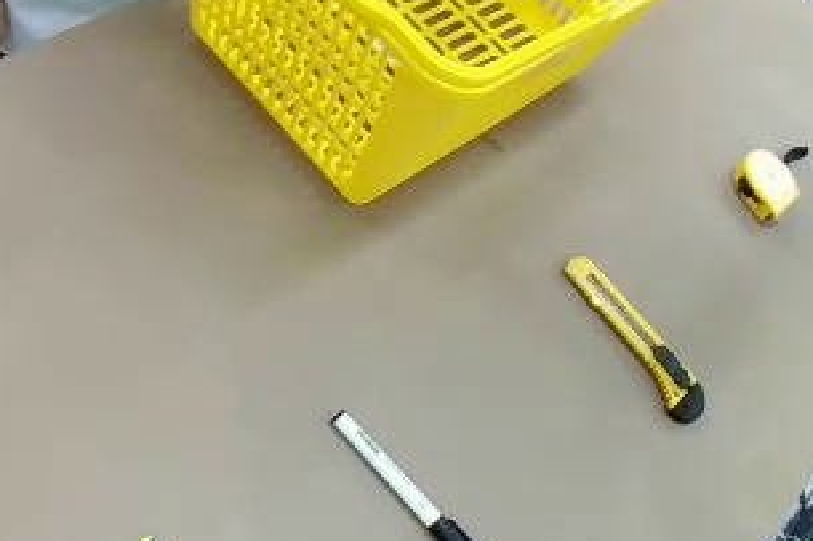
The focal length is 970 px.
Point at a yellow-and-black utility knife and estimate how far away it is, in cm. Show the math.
Location: (678, 390)
Edge pixels: (580, 257), (696, 416)
Apparent span = sqrt((696 - 580)^2 + (416 - 257)^2) = 197 px
Physical span ≈ 14.3 cm
Distance = focal length * physical span / apparent span = 970 * 14.3 / 197 = 70.4 cm
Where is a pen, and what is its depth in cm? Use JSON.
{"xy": [435, 523], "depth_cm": 56.9}
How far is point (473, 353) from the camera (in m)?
0.629
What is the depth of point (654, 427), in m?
0.648
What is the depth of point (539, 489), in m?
0.605
